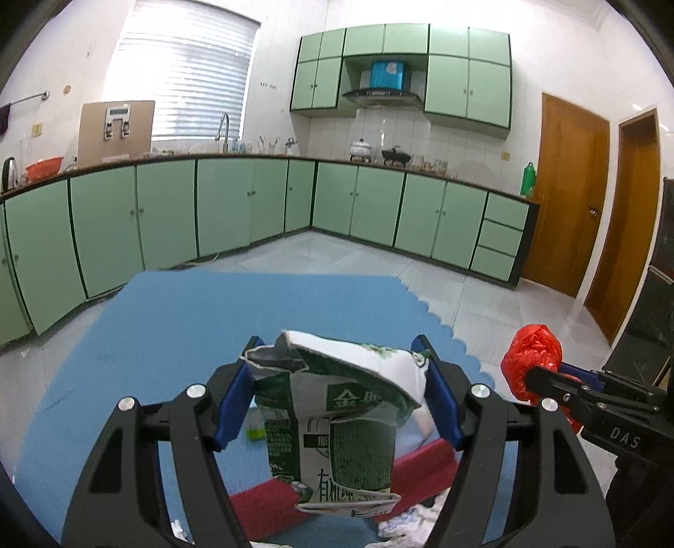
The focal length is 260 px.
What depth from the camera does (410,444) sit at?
6.45 inches

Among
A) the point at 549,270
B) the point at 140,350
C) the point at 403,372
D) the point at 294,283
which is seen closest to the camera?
the point at 403,372

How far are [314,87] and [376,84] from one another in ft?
2.250

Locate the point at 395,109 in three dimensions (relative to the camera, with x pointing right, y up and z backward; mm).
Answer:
(620, 1833, -2378)

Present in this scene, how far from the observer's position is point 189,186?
1.393 meters

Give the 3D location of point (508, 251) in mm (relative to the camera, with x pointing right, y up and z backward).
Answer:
(1407, 204, -1821)

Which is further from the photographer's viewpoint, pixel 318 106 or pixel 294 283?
pixel 318 106

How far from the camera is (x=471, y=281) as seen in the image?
1.967 metres

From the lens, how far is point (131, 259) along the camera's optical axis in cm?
117.4

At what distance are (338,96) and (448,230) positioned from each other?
69.39 inches

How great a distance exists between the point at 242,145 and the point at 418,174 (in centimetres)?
168.2

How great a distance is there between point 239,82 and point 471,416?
2.789 m

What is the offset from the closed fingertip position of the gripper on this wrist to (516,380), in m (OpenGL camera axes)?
(0.123, -0.037, -0.007)

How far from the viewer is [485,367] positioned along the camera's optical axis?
1020 millimetres

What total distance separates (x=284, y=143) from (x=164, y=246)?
1.907 metres

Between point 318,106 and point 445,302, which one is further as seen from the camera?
point 318,106

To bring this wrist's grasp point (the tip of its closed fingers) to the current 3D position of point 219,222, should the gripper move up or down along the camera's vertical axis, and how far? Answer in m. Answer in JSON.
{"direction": "up", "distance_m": 0.424}

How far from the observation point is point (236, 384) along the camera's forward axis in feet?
0.284

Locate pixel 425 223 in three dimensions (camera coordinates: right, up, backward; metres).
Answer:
(0.748, 0.457, -2.129)

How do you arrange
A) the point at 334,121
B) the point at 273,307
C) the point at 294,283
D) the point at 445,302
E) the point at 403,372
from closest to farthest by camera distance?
the point at 403,372 < the point at 273,307 < the point at 294,283 < the point at 445,302 < the point at 334,121

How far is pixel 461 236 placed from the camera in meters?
2.003

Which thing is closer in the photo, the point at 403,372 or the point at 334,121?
the point at 403,372

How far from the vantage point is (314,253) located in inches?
84.77

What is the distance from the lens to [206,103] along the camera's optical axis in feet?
5.434

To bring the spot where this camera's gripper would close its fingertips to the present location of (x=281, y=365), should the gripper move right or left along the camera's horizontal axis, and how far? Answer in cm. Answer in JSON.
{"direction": "left", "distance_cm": 2.3}

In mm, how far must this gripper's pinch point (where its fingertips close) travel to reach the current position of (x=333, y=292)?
323

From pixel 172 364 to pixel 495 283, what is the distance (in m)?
2.311
